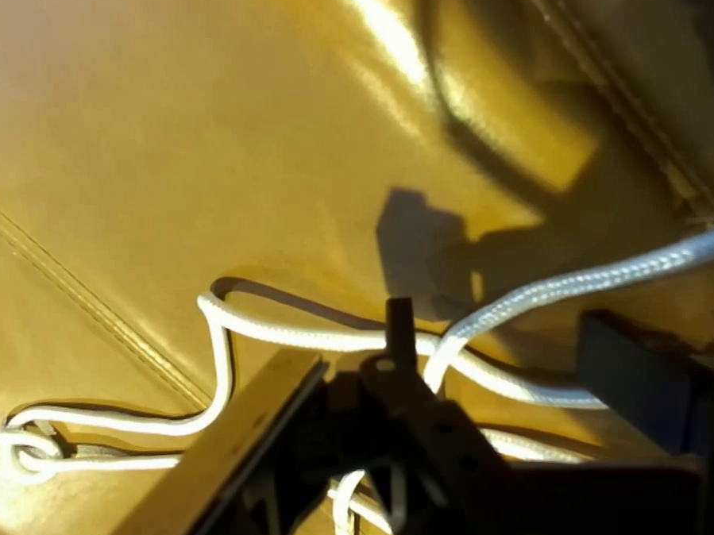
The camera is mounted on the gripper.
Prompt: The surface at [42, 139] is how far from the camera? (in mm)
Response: 226

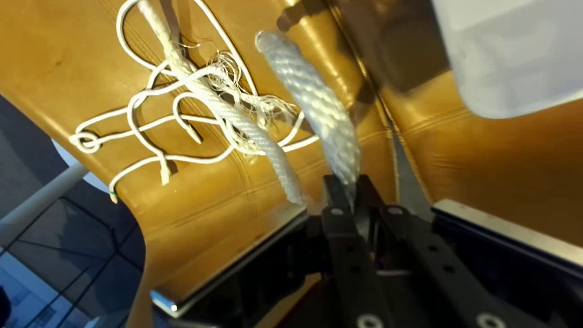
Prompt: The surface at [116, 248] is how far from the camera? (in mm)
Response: 1788

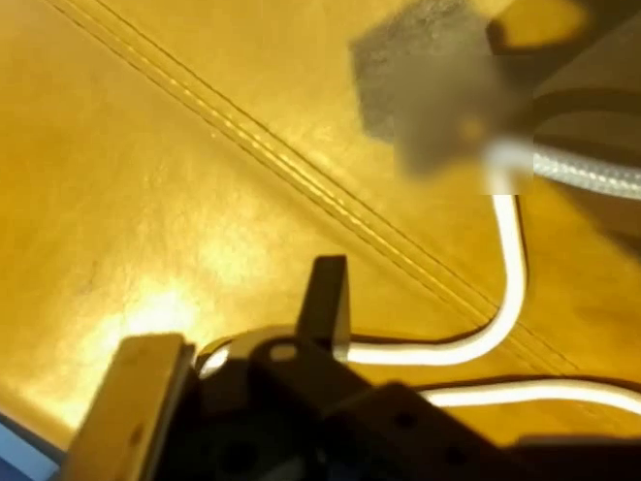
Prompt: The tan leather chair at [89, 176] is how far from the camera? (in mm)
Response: 262

